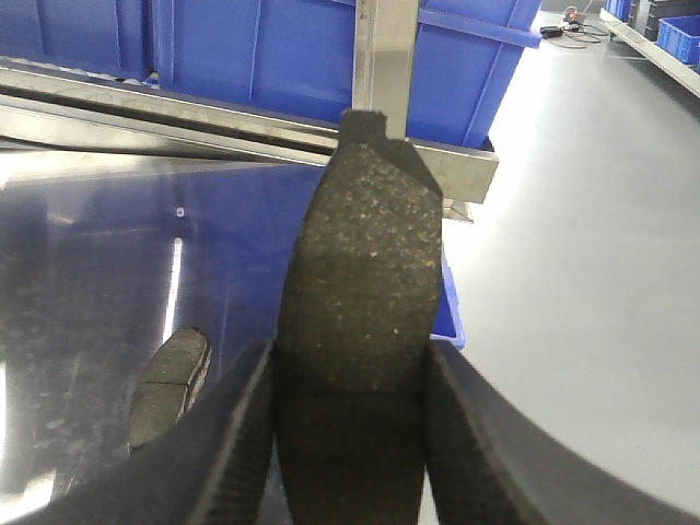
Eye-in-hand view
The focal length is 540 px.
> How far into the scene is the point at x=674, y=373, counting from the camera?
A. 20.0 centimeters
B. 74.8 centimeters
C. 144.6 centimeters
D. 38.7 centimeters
C.
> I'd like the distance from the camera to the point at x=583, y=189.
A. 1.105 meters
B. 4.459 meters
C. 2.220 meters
C.
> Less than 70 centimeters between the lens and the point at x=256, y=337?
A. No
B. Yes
B.
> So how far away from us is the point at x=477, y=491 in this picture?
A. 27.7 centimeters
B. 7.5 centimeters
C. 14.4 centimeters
B.
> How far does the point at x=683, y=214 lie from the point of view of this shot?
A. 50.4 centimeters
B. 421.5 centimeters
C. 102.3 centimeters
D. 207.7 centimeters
D.
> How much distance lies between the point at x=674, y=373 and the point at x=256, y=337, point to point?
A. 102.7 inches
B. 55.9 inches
B.
